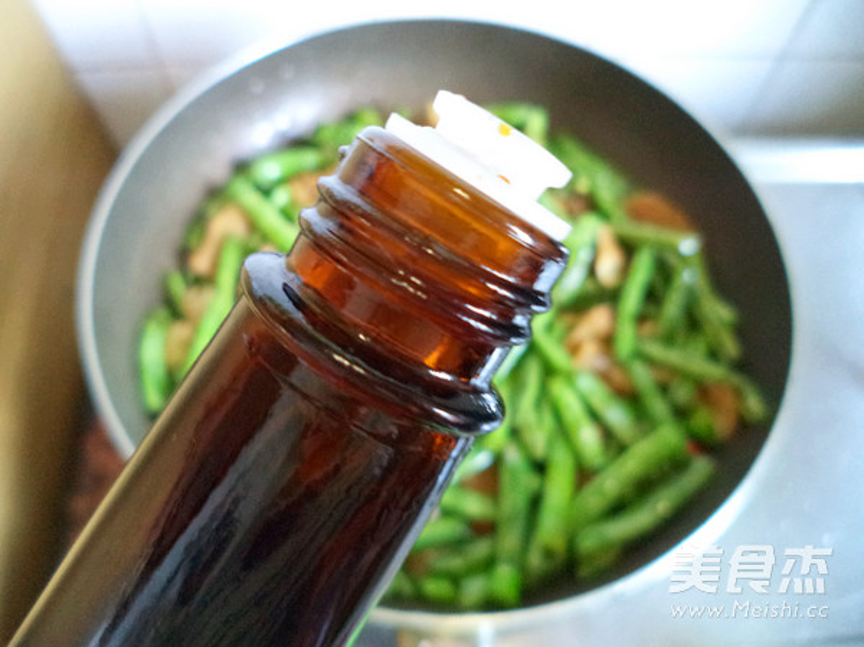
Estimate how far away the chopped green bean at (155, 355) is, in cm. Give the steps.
Edge pixels: (153, 313), (156, 414)
Actual size ≈ 2.6 cm
Size in the image = sqrt((156 - 153)^2 + (414 - 313)^2) = 101 px
Focal length ≈ 750 px
Depth = focal length * actual size / size in the image = 750 * 2.6 / 101 = 19.3 cm
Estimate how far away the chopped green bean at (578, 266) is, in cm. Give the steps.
Edge pixels: (589, 211), (563, 307)
Actual size ≈ 2.9 cm
Size in the image = sqrt((589 - 563)^2 + (307 - 211)^2) = 99 px
Depth = focal length * actual size / size in the image = 750 * 2.9 / 99 = 22.0 cm
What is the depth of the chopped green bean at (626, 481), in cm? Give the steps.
Edge pixels: (569, 519), (684, 436)
Actual size ≈ 3.5 cm
Size in the image = sqrt((684 - 569)^2 + (519 - 436)^2) = 142 px
Depth = focal length * actual size / size in the image = 750 * 3.5 / 142 = 18.5 cm
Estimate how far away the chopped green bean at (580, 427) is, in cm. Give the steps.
Edge pixels: (556, 375), (600, 467)
Actual size ≈ 2.6 cm
Size in the image = sqrt((600 - 556)^2 + (467 - 375)^2) = 102 px
Depth = focal length * actual size / size in the image = 750 * 2.6 / 102 = 19.1 cm
